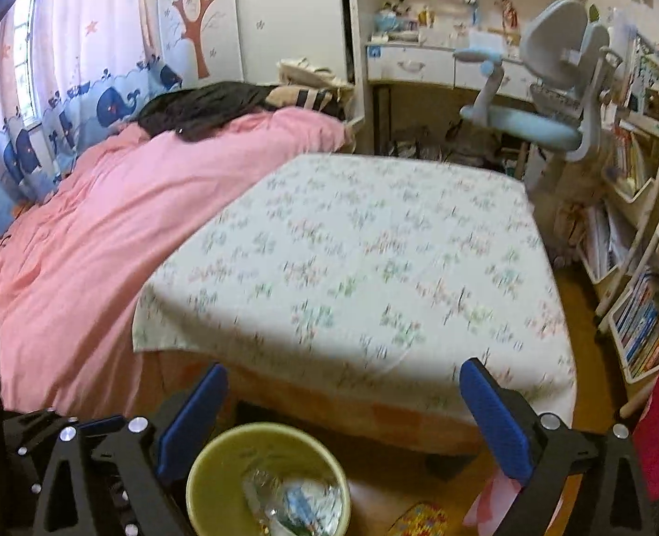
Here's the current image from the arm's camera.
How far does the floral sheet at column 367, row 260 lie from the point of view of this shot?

~32.8 centimeters

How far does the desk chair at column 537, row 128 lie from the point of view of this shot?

~56.0 centimeters

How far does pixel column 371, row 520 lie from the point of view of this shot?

~38.6 centimeters

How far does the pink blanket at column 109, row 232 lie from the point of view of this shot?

~35.9 centimeters

